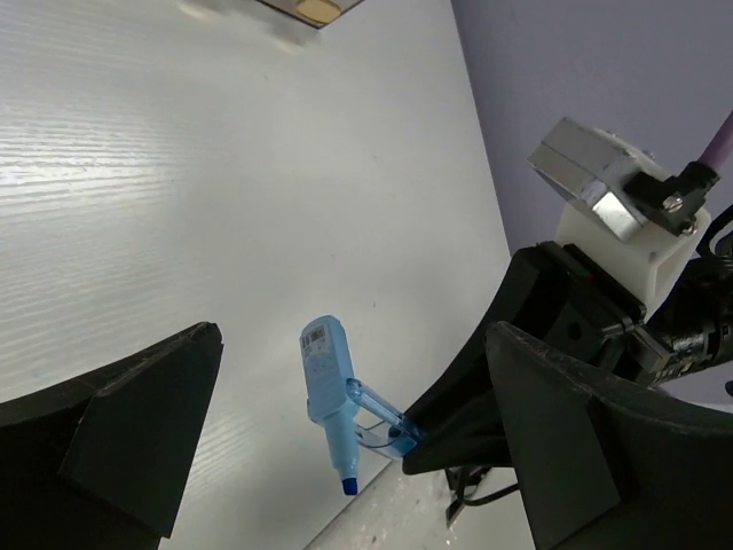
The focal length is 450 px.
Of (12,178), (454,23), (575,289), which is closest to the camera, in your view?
(575,289)

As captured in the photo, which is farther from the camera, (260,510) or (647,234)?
(260,510)

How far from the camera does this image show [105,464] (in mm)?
87

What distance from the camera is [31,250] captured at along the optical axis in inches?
8.49

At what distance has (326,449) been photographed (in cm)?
34.9

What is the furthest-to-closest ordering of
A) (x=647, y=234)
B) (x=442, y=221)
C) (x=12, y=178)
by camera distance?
(x=442, y=221) > (x=12, y=178) > (x=647, y=234)

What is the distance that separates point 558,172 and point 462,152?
1.580 ft

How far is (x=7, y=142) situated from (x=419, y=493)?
16.51 inches

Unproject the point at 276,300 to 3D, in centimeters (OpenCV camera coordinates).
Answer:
(-6.9, 1.4, 33.2)

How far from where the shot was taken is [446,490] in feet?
1.551

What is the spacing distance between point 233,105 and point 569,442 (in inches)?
12.47

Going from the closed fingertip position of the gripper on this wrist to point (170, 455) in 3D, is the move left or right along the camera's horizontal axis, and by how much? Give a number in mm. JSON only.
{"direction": "left", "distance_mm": 45}

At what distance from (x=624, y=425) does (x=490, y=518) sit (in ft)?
1.828

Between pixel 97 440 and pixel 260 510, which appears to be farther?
pixel 260 510

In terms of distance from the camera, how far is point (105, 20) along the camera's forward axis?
0.853ft

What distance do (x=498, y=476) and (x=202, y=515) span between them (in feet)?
1.411

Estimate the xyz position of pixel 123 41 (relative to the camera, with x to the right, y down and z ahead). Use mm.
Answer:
(-148, -144, 266)

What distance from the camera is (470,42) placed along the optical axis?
0.731 meters

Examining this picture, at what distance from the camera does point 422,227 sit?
51.3 centimetres

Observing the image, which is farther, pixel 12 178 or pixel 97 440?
pixel 12 178

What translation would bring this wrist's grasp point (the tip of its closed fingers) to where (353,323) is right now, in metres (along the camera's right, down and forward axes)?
(-0.009, 0.021, 0.246)

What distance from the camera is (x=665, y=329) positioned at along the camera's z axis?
8.17 inches

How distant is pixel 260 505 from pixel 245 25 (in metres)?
0.352

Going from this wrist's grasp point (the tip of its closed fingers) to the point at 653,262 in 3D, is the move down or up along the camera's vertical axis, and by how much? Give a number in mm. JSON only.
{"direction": "up", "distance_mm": 23}

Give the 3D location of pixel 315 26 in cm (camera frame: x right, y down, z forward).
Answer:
(-4.9, -23.1, 40.4)

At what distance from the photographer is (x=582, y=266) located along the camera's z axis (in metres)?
0.203

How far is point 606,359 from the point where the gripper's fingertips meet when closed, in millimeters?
109
